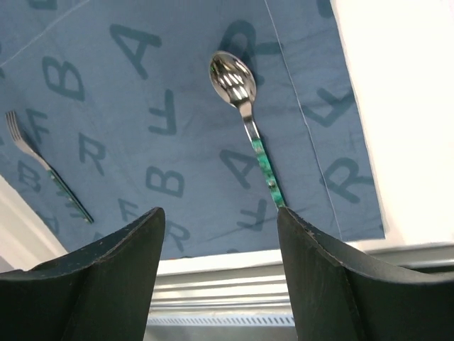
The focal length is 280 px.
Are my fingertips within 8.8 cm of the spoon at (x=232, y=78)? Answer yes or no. no
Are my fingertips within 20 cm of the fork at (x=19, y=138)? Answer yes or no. no
